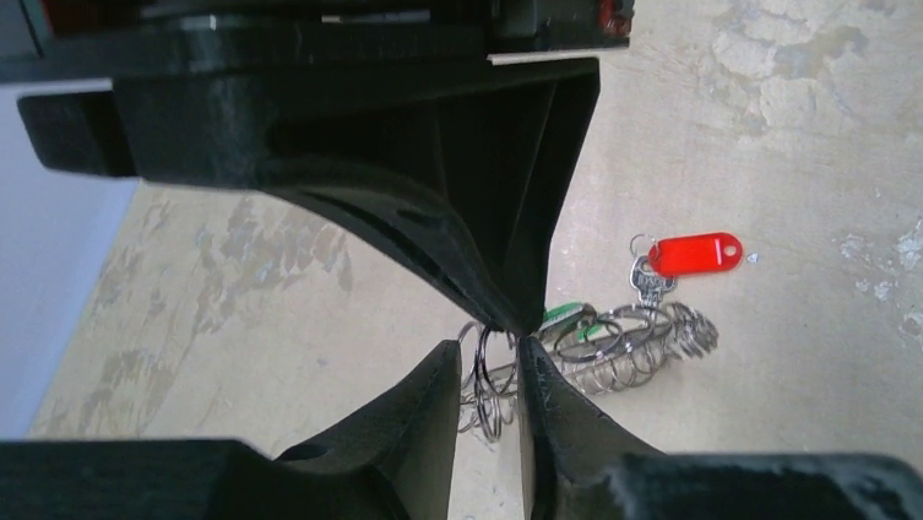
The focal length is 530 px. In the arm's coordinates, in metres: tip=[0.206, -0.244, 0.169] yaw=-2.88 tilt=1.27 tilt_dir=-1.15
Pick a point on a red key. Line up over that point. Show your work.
Red key: pixel (699, 254)
Spot straight below the gripper: (490, 351)
Error right in the image ≈ 0.046 m
Error up in the image ≈ 0.081 m
Image right, in the arm's axes = (cos(yaw), sin(yaw)) = (cos(-2.88), sin(-2.88)) = (-0.966, -0.259)
Image up, in the arm's axes = (-sin(yaw), cos(yaw)) = (0.259, -0.966)
Move = error right × image right + error up × image up = 0.046 × (-0.966, -0.259) + 0.081 × (0.259, -0.966) = (-0.023, -0.090) m
Goal = tip + move = (0.206, -0.244) + (-0.023, -0.090) = (0.183, -0.334) m
Length of the move = √((-0.023)² + (-0.090)²) = 0.093 m
Lined up before the move (within 0.02 m)? 0.093 ≥ 0.02, so no
